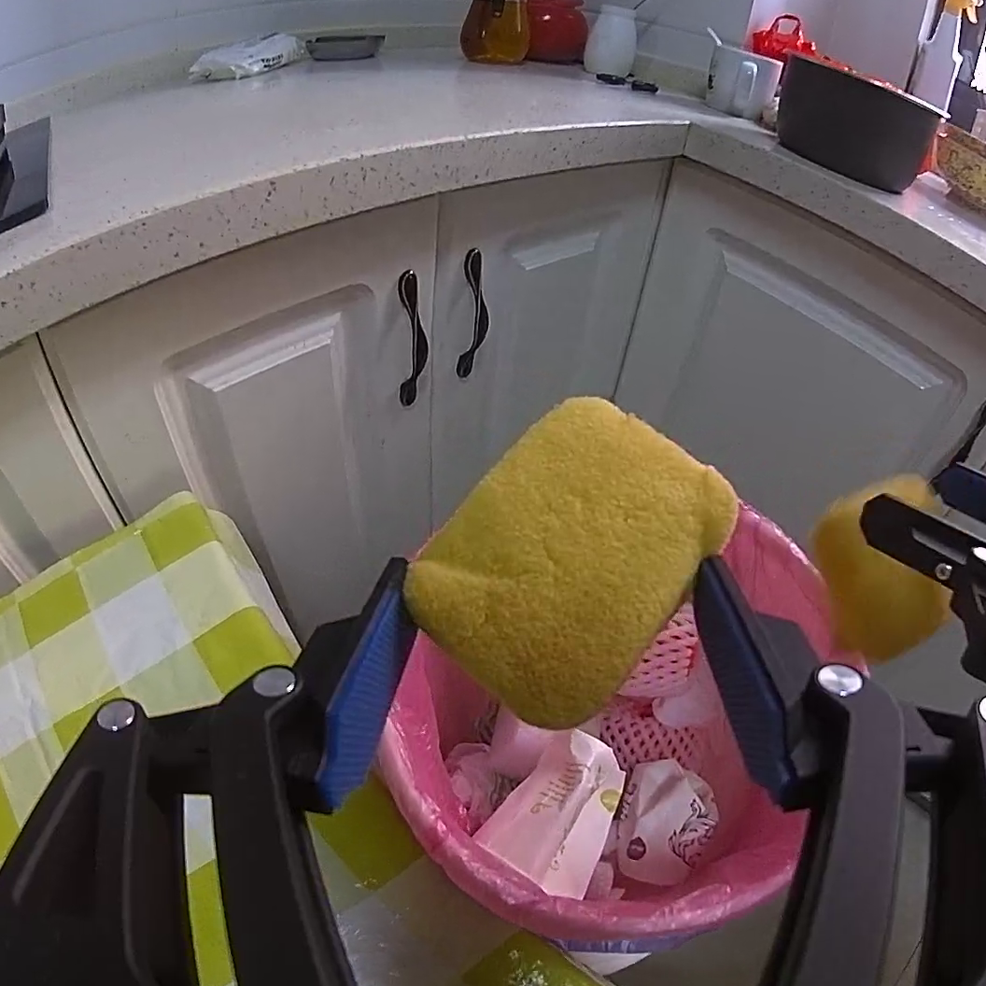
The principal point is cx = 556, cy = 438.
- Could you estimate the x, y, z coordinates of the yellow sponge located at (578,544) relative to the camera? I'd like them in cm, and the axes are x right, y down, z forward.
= 0.4, 2.4, 11.6
